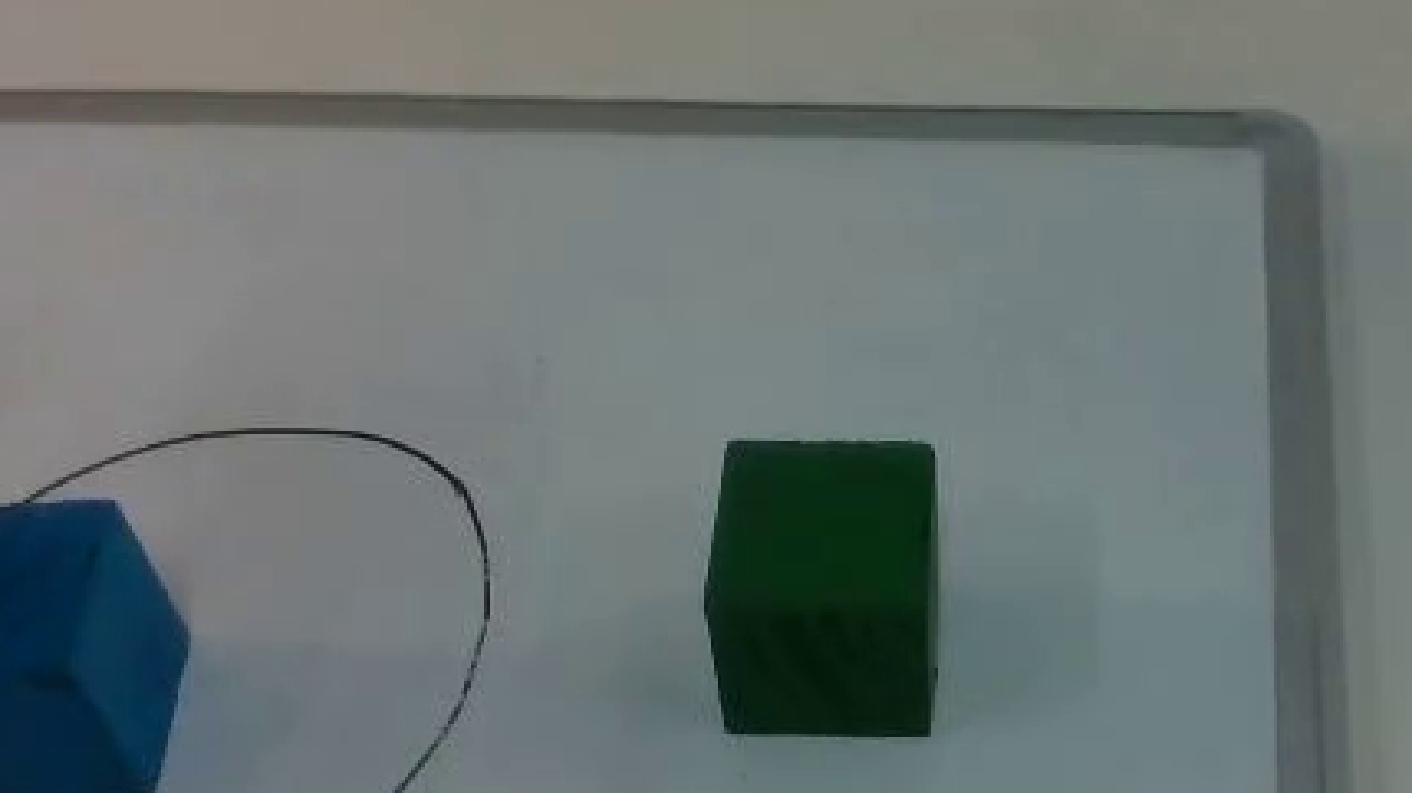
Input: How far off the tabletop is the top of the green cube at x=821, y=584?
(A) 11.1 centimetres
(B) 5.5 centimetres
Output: (B) 5.5 centimetres
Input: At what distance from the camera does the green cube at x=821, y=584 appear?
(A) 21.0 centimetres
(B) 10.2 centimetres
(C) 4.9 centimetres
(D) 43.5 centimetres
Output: (D) 43.5 centimetres
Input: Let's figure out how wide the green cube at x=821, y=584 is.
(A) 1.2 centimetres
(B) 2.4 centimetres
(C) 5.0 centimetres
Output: (C) 5.0 centimetres
